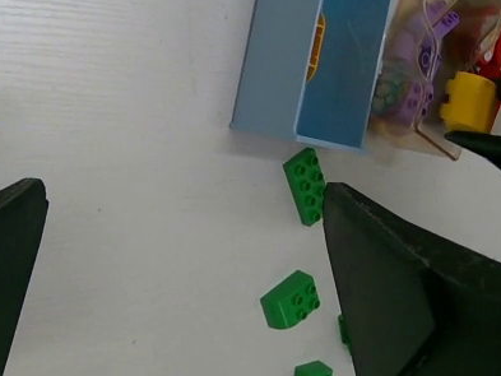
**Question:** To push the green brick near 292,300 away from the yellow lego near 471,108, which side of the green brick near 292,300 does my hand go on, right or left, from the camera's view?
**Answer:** right

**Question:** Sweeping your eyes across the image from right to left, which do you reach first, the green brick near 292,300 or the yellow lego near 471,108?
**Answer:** the yellow lego

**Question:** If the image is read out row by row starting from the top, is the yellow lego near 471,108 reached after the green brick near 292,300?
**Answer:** no

